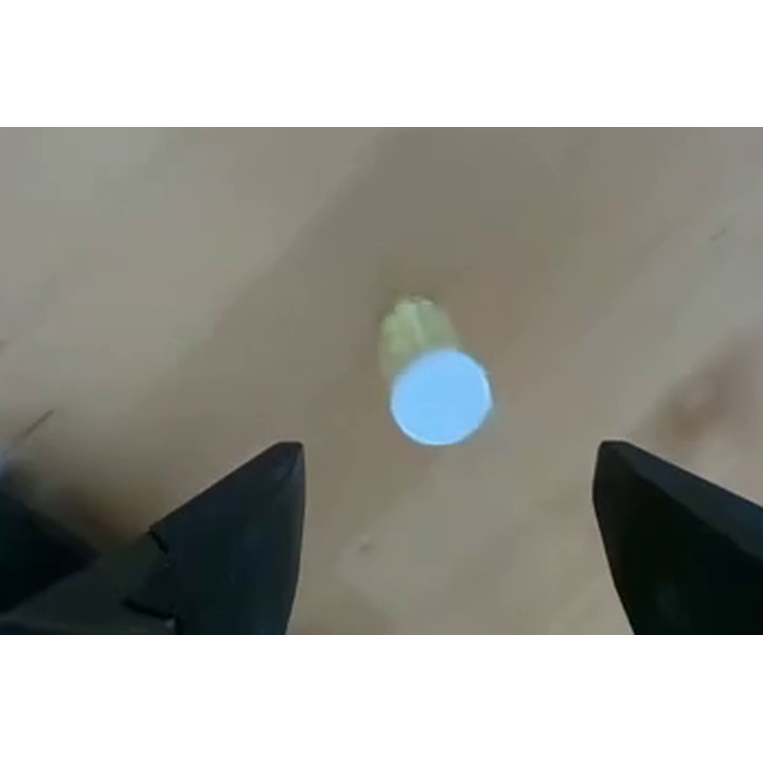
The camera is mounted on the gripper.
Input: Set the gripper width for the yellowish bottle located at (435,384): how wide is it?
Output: 1.0 inches
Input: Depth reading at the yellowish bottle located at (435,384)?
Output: 7.6 inches
